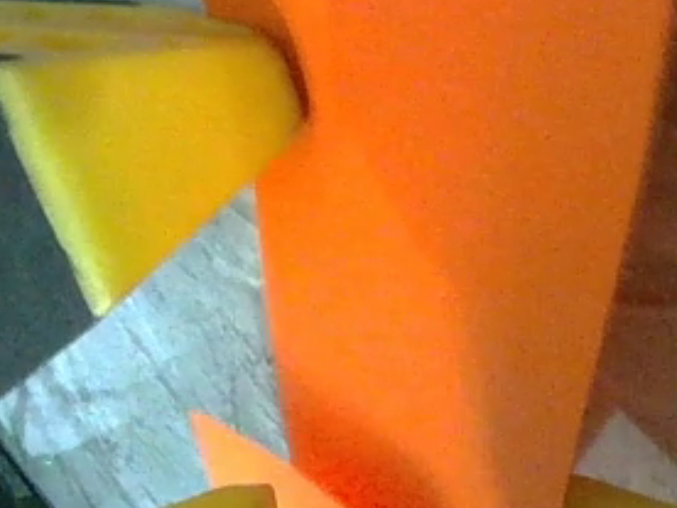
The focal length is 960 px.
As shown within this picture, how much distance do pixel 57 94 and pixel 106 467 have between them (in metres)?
0.224

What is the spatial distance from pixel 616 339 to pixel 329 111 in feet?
0.163

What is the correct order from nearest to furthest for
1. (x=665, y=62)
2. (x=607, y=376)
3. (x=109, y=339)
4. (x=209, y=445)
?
1. (x=665, y=62)
2. (x=607, y=376)
3. (x=209, y=445)
4. (x=109, y=339)

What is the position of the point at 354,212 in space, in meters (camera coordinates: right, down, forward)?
(0.002, -0.006, 0.132)

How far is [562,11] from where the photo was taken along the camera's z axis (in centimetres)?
9.0

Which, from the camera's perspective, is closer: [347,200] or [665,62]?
[665,62]

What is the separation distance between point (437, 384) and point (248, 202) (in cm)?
5.5

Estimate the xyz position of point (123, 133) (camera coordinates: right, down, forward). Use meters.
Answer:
(-0.027, -0.015, 0.123)

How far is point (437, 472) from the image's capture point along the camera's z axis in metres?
0.135

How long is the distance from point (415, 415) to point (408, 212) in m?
0.031

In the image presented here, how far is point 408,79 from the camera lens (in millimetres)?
112

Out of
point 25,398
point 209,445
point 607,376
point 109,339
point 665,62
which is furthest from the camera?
point 25,398

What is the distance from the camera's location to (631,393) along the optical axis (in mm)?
105

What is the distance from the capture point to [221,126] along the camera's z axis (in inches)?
5.10

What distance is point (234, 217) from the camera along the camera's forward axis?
0.573 ft

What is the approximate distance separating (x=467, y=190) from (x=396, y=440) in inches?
1.87

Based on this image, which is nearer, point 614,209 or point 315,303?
point 614,209

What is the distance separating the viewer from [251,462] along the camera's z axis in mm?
201

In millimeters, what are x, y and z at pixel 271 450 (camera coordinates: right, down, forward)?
(-13, 38, 195)

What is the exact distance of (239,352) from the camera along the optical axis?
195 mm

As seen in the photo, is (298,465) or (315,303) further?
(298,465)

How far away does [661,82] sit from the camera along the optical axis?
0.086 m

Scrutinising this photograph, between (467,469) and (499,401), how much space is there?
0.049 ft
